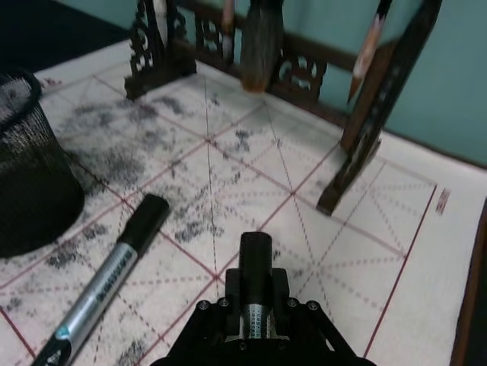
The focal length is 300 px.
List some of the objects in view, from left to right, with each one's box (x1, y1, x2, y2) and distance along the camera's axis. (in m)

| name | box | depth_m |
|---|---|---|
| black mesh pen holder | [0, 67, 84, 258] | 0.190 |
| wooden brush stand | [126, 0, 441, 215] | 0.252 |
| calligraphy brush | [221, 0, 234, 62] | 0.253 |
| calligraphy brush | [240, 0, 284, 93] | 0.215 |
| calligraphy brush | [348, 0, 392, 103] | 0.195 |

